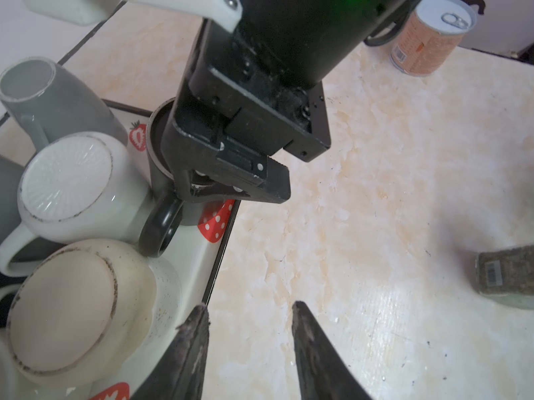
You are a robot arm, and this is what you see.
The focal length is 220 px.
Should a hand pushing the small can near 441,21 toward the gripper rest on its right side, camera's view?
yes

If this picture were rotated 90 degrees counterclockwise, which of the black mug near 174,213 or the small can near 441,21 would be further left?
the small can

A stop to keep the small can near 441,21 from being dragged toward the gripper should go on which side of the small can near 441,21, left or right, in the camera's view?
left

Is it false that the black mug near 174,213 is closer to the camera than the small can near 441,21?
no

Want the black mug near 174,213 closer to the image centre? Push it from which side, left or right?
left

